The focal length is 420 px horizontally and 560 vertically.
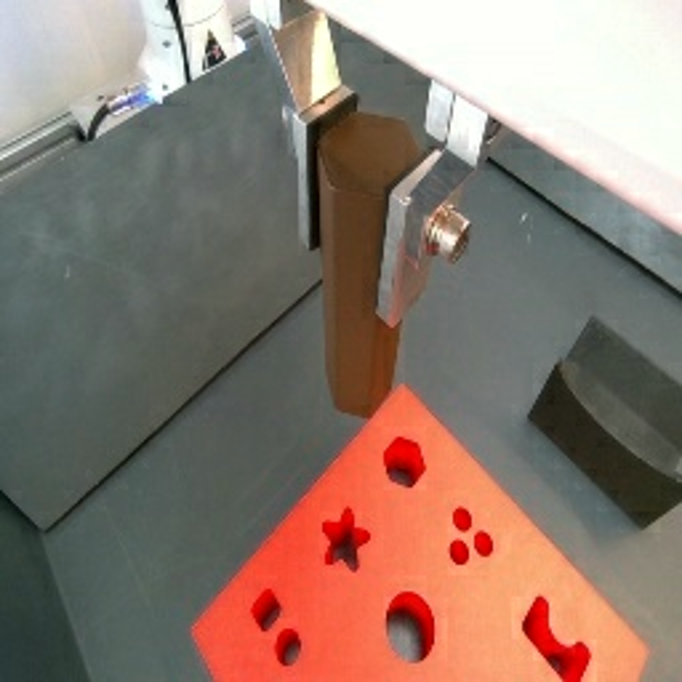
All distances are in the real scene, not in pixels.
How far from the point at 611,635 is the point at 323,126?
1.063 feet

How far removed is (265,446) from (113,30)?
0.606 m

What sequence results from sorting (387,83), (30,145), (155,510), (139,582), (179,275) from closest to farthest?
(139,582), (155,510), (179,275), (387,83), (30,145)

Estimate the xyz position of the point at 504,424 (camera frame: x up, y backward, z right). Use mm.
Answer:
(-61, -419, 173)

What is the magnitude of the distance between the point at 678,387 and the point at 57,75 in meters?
0.878

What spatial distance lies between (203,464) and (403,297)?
325mm

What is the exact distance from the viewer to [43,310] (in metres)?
0.357

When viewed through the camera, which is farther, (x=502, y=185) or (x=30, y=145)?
(x=30, y=145)

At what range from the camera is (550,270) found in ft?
1.680

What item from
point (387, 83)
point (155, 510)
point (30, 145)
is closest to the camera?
point (155, 510)

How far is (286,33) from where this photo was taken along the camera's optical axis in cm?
12.1

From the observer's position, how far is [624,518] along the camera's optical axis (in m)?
0.373

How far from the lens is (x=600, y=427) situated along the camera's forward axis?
1.162ft

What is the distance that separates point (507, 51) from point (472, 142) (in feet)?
0.109

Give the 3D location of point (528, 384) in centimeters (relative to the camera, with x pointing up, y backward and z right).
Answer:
(-3.3, -43.9, 20.7)

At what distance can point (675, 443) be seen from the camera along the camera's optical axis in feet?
1.298

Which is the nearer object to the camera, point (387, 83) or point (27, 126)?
point (387, 83)

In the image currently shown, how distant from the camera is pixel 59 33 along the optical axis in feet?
2.072

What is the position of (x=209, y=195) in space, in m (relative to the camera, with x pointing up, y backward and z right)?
(0.115, -0.432, -0.128)

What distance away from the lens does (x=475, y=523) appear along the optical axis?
1.072 ft

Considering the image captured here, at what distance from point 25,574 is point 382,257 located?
0.369 m

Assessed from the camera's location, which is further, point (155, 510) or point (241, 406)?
point (241, 406)

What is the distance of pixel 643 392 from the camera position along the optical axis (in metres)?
0.408
